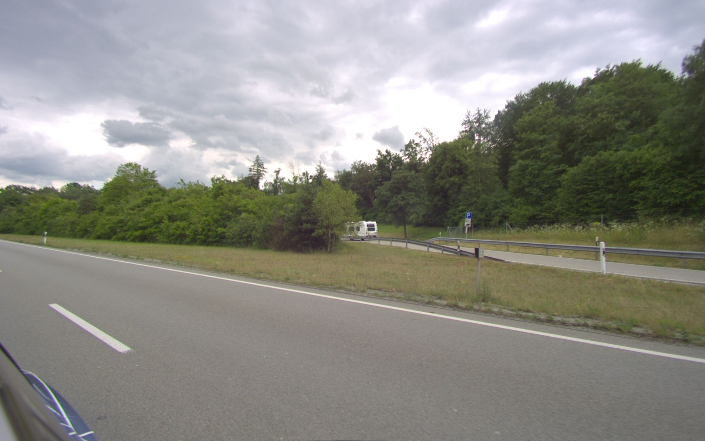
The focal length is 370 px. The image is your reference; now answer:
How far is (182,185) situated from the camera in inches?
2006

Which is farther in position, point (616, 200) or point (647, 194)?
point (616, 200)

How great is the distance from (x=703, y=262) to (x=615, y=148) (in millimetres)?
21913

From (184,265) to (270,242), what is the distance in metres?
15.7

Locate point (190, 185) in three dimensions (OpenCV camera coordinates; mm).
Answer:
(-18796, -3953, 44001)

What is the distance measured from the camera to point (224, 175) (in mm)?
37766

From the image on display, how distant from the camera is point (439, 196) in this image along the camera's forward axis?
57.0m

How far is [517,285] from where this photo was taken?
1054cm

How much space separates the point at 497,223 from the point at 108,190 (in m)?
61.4

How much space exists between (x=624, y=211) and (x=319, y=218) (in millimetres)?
25494

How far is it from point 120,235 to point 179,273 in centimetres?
4016

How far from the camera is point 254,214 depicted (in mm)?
31630

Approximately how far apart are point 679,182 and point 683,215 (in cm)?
229

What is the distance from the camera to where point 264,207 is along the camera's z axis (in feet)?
99.7

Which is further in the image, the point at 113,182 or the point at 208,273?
the point at 113,182

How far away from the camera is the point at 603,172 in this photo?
103 ft

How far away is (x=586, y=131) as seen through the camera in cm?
4087

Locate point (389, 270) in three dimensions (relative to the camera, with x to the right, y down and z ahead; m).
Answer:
(1.79, 2.07, 15.27)

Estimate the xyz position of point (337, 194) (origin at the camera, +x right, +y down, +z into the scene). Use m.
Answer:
(-0.64, -1.67, 25.93)

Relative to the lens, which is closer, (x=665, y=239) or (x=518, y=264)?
(x=518, y=264)

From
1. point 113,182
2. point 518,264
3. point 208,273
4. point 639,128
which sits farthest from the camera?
point 113,182

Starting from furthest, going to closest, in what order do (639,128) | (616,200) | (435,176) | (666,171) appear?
1. (435,176)
2. (639,128)
3. (616,200)
4. (666,171)

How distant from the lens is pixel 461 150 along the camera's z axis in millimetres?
57509
